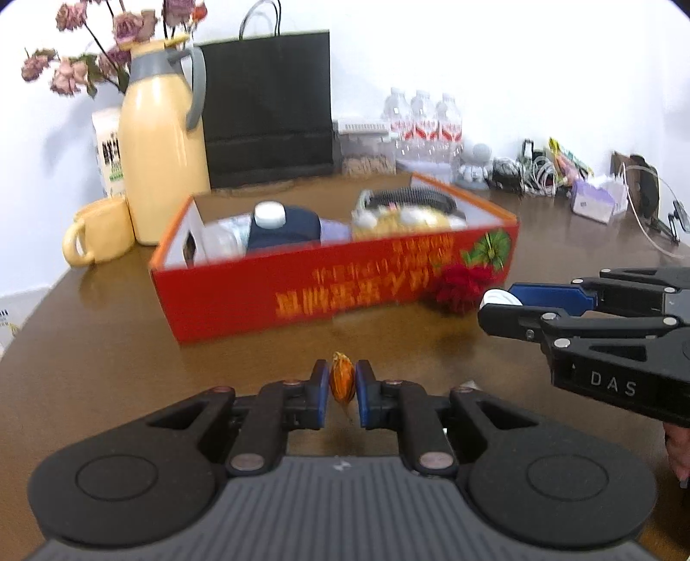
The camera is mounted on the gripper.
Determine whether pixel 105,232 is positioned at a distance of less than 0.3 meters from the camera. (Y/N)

N.

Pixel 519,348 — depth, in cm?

Its depth is about 23 centimeters.

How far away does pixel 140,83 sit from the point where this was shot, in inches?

Maybe 13 inches.

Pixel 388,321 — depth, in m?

0.26 meters, roughly.

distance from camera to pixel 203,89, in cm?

Somewhere near 34 centimeters.

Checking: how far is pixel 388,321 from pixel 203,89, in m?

They're about 0.38 meters apart.

